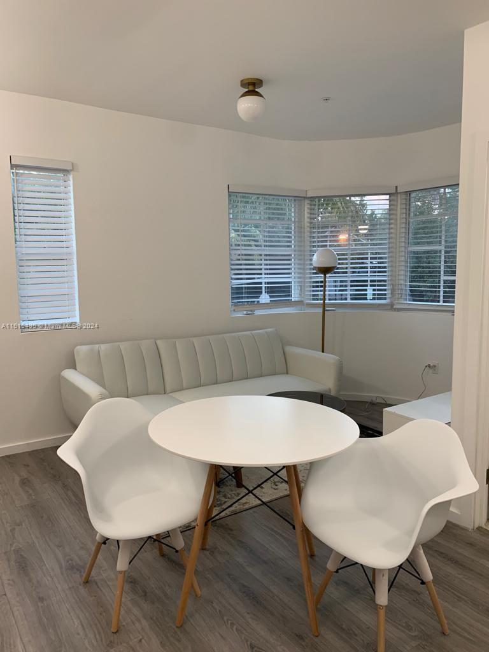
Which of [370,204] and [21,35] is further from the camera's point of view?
[370,204]

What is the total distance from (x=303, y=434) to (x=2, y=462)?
258 cm

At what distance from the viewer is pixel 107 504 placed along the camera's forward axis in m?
1.98

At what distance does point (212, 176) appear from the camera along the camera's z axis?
4344mm

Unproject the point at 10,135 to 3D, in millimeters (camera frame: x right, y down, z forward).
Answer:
(-1651, -1341, 3467)

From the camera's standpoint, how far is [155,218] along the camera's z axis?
161 inches

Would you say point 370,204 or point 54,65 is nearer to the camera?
point 54,65

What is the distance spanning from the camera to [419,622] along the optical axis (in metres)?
1.91

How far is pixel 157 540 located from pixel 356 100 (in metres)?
3.24

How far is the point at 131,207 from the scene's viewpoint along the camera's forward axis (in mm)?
3963

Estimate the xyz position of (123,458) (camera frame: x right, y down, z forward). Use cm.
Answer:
(-54, 59, 217)

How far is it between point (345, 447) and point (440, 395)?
1829mm

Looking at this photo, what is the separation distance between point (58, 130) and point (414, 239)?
3205 millimetres

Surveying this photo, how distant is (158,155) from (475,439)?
10.3 ft

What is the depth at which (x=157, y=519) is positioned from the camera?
187 cm

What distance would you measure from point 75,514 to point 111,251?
201 centimetres

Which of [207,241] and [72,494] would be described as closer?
[72,494]

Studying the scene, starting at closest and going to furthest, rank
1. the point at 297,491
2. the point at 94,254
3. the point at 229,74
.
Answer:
the point at 297,491
the point at 229,74
the point at 94,254

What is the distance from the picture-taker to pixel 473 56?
2506 millimetres

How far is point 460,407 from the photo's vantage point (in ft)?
8.69

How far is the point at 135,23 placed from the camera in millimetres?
2465

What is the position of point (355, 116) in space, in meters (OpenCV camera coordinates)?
(0.91, -1.70, 4.00)

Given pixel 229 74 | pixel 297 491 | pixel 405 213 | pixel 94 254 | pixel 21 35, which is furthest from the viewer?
pixel 405 213
